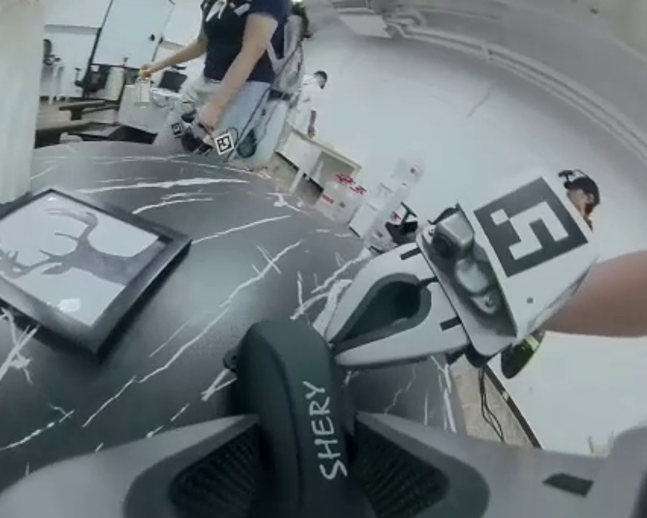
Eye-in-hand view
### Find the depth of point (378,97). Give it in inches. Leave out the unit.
128.7

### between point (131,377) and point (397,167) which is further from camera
point (397,167)

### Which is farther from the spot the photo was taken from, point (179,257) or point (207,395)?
point (179,257)

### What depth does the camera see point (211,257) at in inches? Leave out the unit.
9.2

